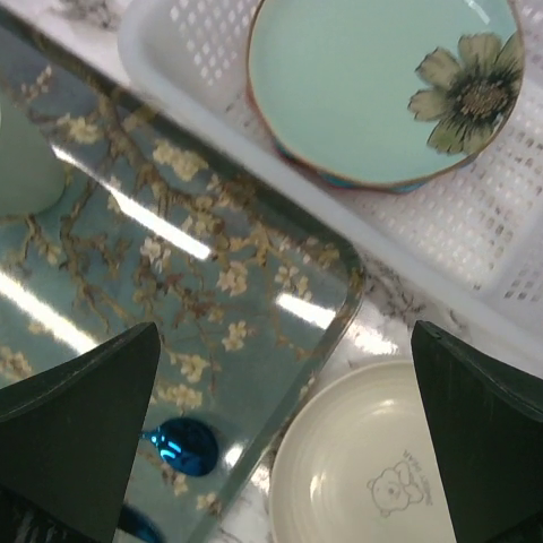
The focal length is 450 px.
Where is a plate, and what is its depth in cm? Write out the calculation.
Location: (382, 95)
Opposite edges: (250, 95), (517, 95)
Span in pixels = 517 - 250 = 267 px
Actual span ≈ 18.7 cm
Distance from the camera = focal length · actual span / span in pixels = 450 · 18.7 / 267 = 31.5 cm
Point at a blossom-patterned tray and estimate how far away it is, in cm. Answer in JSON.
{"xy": [161, 234], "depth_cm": 34.6}
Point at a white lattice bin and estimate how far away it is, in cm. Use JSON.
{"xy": [536, 242], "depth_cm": 35.8}
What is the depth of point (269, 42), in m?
0.318
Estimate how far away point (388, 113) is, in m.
0.323
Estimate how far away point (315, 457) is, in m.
0.339
